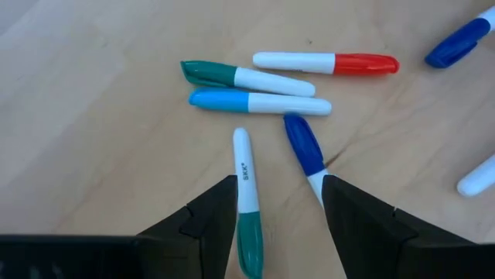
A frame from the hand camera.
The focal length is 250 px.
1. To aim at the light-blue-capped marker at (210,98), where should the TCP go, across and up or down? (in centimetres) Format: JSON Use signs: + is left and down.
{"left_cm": 3.5, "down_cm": -2.8}
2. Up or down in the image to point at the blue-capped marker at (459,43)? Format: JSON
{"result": "up"}
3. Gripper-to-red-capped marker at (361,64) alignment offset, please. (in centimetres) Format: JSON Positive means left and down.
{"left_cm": -5.8, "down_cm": -4.8}
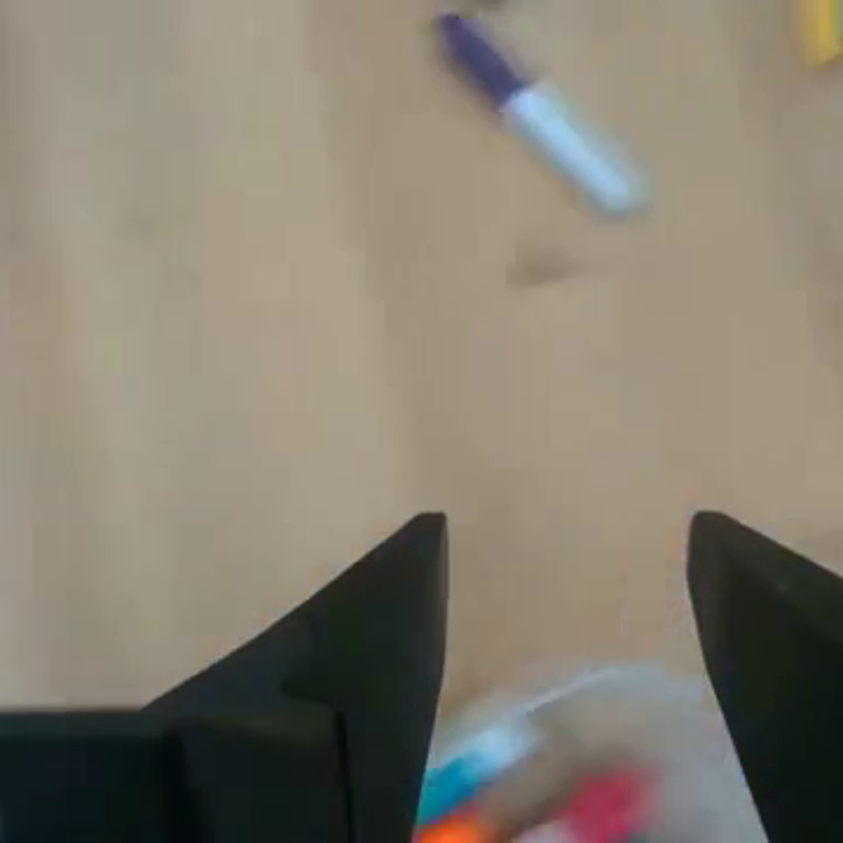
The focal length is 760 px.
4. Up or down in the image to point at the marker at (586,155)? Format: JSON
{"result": "up"}
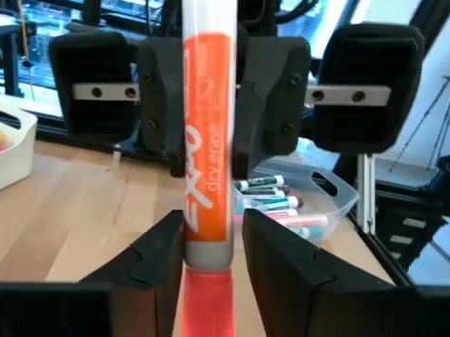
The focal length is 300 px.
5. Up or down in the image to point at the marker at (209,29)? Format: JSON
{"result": "up"}
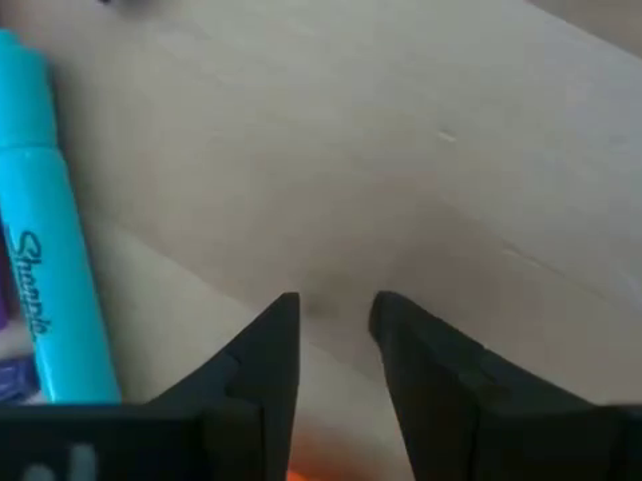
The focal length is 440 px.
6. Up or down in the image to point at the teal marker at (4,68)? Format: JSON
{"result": "up"}
